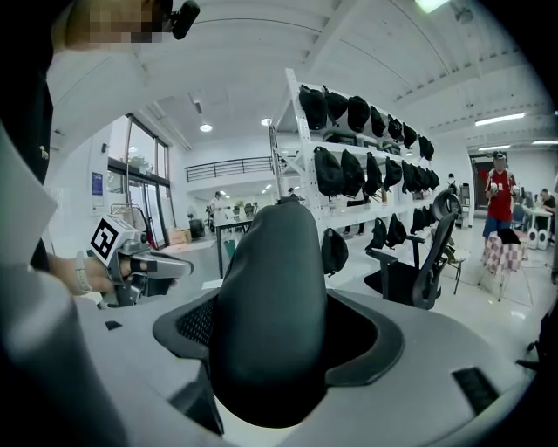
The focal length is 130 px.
> Depth of the spot at pixel (x=252, y=261) from the viewer, in millimetres? Format: JSON
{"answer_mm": 90}
> I'm trying to figure out if the spot at pixel (x=399, y=249) or the spot at pixel (x=187, y=120) is closer to the camera. Which? Format: JSON
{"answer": "spot at pixel (x=399, y=249)"}
> How far into the scene is the spot at pixel (x=233, y=109), counting from the camera, in millimetres? Format: JSON
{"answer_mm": 3578}
> Report the depth value at the spot at pixel (x=304, y=305). Give it in millimetres. Format: JSON
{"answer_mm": 76}
> Range to the spot at pixel (x=315, y=154), in millimetres? Format: JSON
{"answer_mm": 604}
> Give an estimate of the distance between the spot at pixel (x=210, y=131) and the spot at pixel (x=187, y=120). Give it in millimetres. Format: JSON
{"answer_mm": 1026}
> I'm checking: the spot at pixel (x=210, y=131) further than 2000 millimeters from the camera? Format: JSON
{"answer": true}
